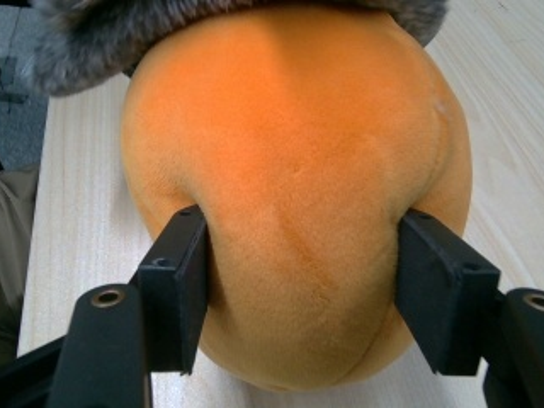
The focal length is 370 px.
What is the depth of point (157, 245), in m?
0.074
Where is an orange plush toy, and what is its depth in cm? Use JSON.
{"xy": [294, 124], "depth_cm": 8.2}
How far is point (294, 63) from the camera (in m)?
0.086
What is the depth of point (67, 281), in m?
0.167
